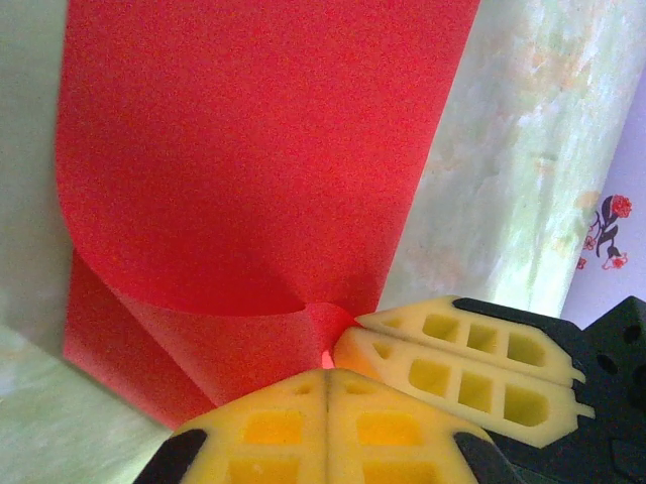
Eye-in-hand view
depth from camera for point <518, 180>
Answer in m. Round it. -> 0.23 meters.
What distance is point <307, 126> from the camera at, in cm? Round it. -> 9 centimeters.
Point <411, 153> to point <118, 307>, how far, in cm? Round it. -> 10 centimeters.
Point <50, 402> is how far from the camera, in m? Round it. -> 0.07 meters.
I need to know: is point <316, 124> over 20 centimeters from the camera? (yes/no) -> No.
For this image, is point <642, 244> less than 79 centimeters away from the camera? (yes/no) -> Yes.
